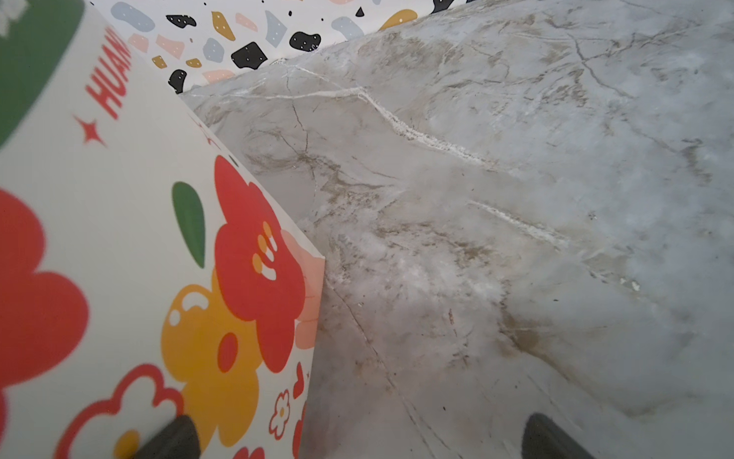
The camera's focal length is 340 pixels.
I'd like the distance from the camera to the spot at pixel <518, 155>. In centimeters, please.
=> Approx. 25.4 centimeters.
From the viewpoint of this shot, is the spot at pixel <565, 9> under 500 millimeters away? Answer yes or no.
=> Yes.
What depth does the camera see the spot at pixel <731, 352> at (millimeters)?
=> Approx. 154 millimeters.
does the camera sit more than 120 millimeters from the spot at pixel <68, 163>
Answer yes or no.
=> No.
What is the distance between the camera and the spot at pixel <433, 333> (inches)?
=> Approx. 8.0 inches.
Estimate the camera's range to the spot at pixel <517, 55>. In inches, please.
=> Approx. 12.5 inches.
